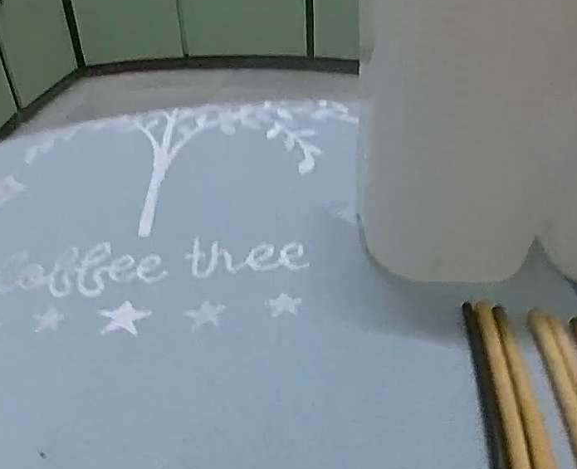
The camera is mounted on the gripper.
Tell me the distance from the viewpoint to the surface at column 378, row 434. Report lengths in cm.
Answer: Roughly 13.5 cm
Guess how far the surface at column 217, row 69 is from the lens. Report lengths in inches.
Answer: Roughly 73.7 in
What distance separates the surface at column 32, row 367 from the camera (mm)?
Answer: Roughly 156 mm
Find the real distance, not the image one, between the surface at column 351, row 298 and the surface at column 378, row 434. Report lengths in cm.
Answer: Roughly 5.4 cm
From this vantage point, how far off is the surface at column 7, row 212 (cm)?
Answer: Roughly 23.3 cm
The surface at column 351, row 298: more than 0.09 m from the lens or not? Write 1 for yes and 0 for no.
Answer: 1
